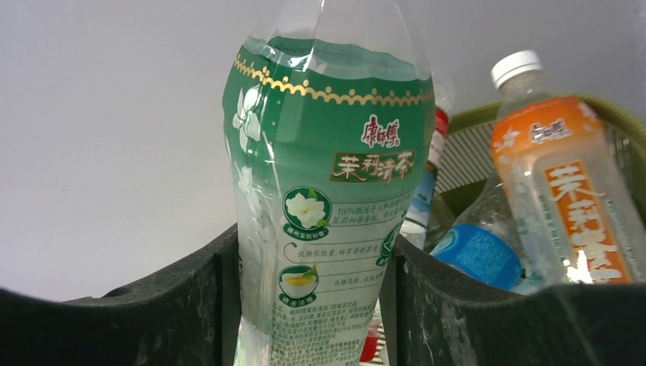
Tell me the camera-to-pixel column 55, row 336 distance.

45 millimetres

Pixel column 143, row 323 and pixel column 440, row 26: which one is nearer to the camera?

Pixel column 143, row 323

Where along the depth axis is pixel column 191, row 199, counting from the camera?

500 millimetres

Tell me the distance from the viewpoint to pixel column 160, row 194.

485 millimetres

